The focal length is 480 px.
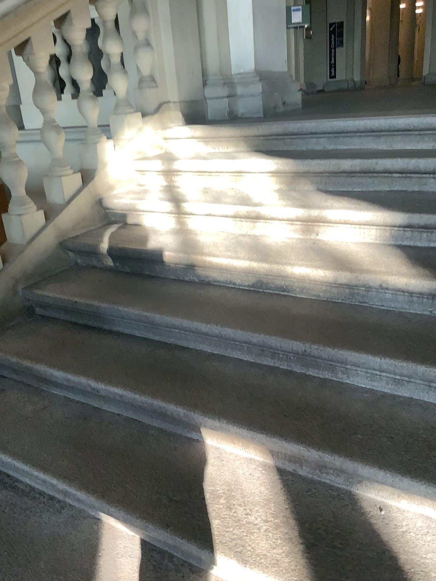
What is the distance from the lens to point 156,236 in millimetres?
2344

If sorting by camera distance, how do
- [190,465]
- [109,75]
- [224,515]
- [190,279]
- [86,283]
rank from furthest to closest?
1. [109,75]
2. [86,283]
3. [190,279]
4. [190,465]
5. [224,515]

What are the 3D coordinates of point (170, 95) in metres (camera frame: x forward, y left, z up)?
(3.01, 0.29, 1.17)

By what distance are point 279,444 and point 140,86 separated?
2.31 metres

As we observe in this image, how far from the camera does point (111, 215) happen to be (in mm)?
2578

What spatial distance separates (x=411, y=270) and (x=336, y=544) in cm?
97

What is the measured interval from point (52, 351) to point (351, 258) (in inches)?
49.0

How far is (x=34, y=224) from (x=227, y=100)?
5.29 ft

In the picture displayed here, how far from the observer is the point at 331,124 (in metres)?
2.52

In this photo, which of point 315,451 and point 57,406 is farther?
point 57,406

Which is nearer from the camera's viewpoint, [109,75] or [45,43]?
[45,43]

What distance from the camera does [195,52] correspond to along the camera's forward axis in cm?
309

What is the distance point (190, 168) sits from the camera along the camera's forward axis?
269 cm

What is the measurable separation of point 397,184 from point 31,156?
66.2 inches

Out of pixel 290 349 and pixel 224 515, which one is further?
pixel 290 349

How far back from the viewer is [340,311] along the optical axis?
1745 millimetres

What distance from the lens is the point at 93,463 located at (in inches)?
60.0

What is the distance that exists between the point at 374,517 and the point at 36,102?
217cm

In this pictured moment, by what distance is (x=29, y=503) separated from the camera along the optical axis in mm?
1566

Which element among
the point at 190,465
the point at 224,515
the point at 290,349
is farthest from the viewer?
the point at 290,349

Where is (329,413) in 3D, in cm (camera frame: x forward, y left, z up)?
(145, -34, -39)

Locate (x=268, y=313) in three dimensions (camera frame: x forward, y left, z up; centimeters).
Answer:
(180, -19, -11)

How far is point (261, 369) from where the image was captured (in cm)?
170
